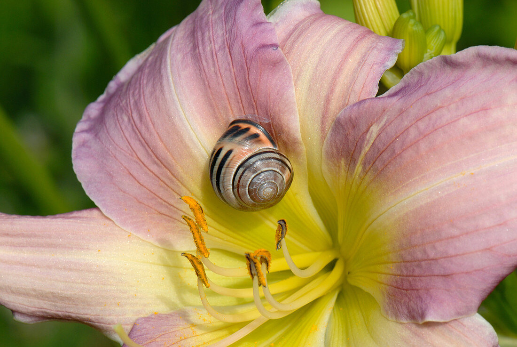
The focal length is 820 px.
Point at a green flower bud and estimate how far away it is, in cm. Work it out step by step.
Pixel: (411, 40)
Endpoints: (408, 11), (412, 68)
Apparent size = √((412 − 408)² + (68 − 11)²) = 57 px
True size ≈ 1.4 cm
Distance = focal length × true size ÷ apparent size = 820 × 1.4 ÷ 57 = 20.1 cm
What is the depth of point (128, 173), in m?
0.205
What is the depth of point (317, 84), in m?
0.191
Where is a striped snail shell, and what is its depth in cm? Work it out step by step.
Pixel: (249, 167)
Endpoints: (231, 123), (264, 207)
Apparent size = √((264 − 231)² + (207 − 123)²) = 90 px
True size ≈ 2.1 cm
Distance = focal length × true size ÷ apparent size = 820 × 2.1 ÷ 90 = 19.1 cm
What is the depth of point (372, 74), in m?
0.185
